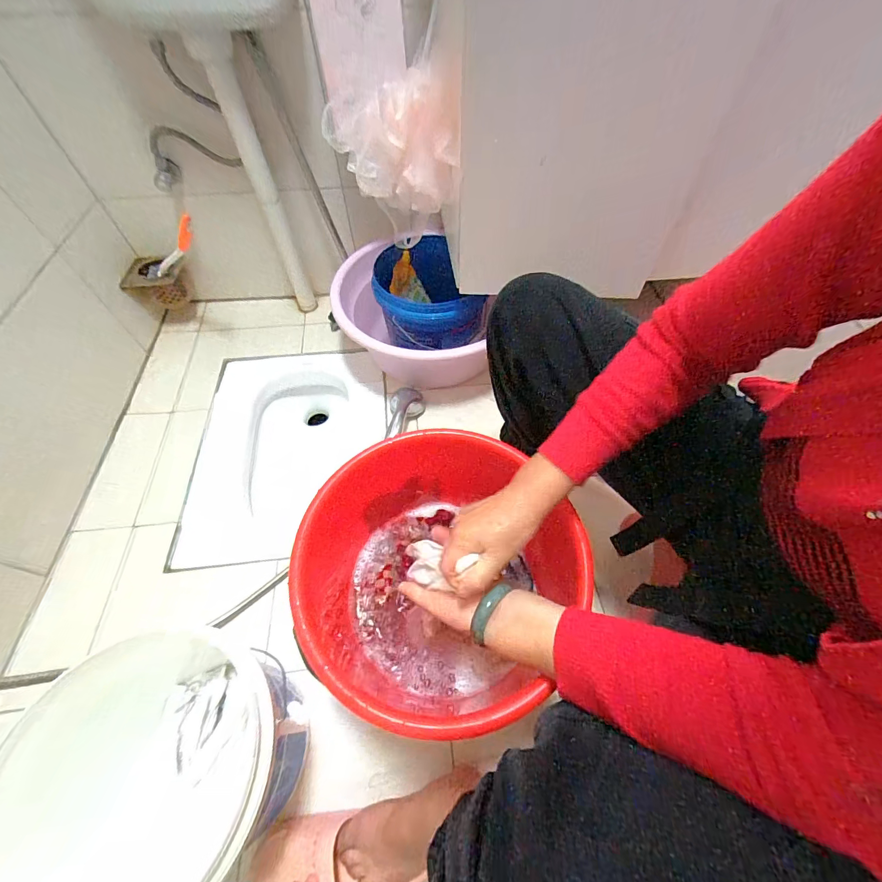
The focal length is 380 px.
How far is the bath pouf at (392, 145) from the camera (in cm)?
56.4
